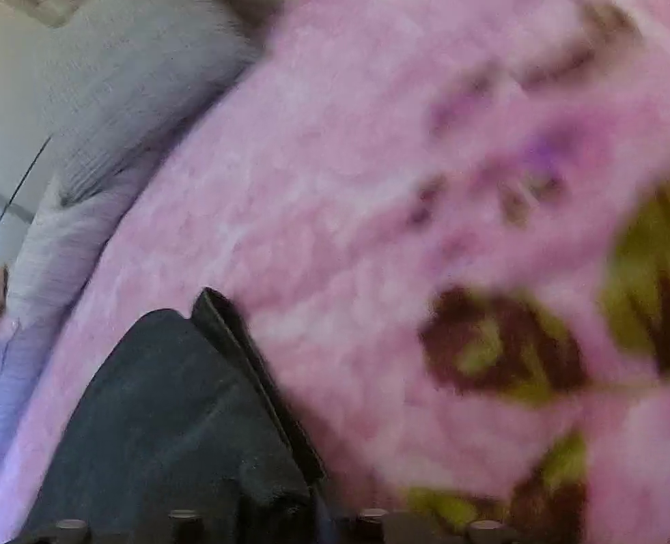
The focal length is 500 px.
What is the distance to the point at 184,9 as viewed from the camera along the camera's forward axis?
2.198ft

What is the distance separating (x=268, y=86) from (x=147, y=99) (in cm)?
40.2

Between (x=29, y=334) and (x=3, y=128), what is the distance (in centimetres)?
163.1

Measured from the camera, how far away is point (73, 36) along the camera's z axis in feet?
2.41

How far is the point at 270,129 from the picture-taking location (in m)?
0.34

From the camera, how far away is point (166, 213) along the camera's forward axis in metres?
0.46

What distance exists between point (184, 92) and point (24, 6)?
1.82 meters

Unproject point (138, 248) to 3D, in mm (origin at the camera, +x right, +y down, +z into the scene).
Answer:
(-191, -28, 477)

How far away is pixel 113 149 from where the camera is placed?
0.76 m

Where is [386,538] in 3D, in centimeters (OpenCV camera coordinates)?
(1.0, 4.6, 8.0)

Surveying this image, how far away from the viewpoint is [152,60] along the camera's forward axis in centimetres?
69.7

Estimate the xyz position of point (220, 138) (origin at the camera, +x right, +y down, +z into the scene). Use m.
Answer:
(-0.099, -0.123, 0.442)

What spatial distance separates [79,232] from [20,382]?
275mm

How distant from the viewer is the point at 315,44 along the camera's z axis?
1.203 feet

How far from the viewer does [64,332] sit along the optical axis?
602 millimetres

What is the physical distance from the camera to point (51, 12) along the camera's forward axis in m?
1.84
